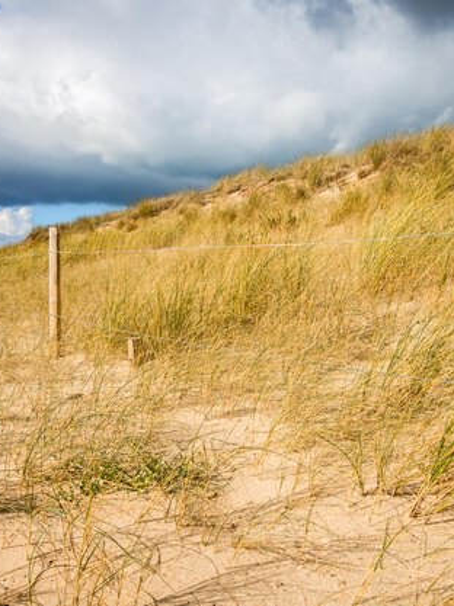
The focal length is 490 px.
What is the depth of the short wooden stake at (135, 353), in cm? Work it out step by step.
Endpoints: (134, 336), (135, 366)
Actual span ~ 25.4 cm
Span in pixels = sqrt((135 - 134)**2 + (366 - 336)**2) = 30 px
Depth = focal length * actual span / span in pixels = 490 * 25.4 / 30 = 414.9 cm
